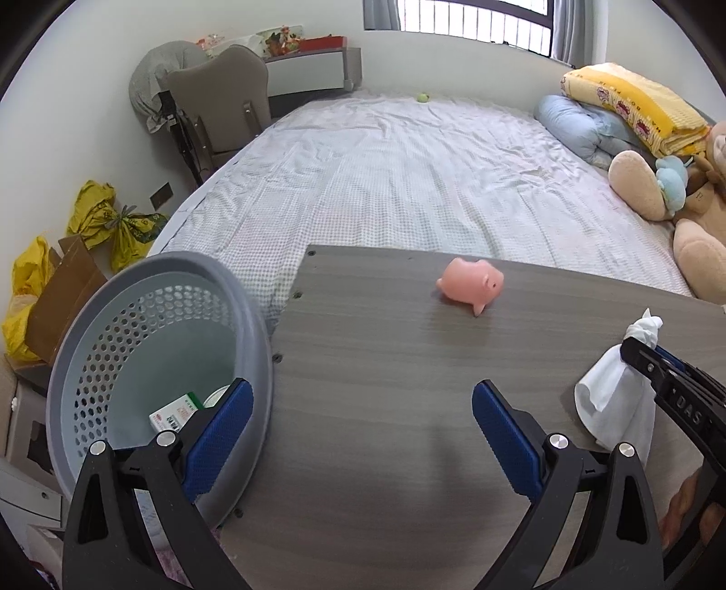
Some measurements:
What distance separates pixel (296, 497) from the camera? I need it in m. 0.131
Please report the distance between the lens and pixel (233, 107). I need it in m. 0.823
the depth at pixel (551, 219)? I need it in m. 0.443
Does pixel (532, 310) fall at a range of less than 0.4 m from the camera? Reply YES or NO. YES
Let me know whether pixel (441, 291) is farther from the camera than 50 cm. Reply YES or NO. NO
